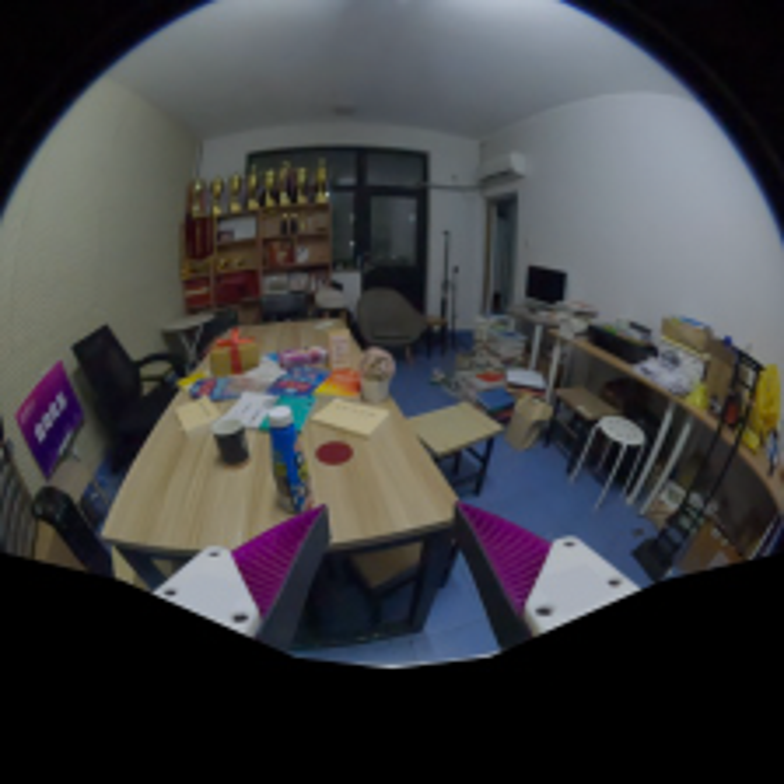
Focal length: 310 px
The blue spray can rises 9 inches from the work surface.
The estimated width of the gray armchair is 31 inches.
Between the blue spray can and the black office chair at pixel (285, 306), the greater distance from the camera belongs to the black office chair.
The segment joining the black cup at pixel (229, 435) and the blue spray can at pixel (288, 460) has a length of 9 inches.
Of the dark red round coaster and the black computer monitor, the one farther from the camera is the black computer monitor.
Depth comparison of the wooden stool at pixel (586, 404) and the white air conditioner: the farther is the white air conditioner.
